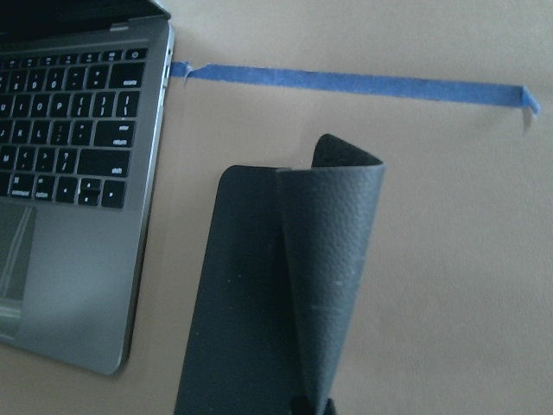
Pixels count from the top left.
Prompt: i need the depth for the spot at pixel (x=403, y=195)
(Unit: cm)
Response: around 18.8 cm

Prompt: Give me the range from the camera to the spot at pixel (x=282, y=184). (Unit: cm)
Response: around 13.1 cm

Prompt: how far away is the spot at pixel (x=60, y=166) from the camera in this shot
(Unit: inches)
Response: around 10.3 in

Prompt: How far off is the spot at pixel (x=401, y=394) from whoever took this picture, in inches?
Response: around 7.1 in

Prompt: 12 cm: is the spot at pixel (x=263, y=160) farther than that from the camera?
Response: yes

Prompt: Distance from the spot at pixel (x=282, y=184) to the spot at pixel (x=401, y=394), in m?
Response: around 0.117 m

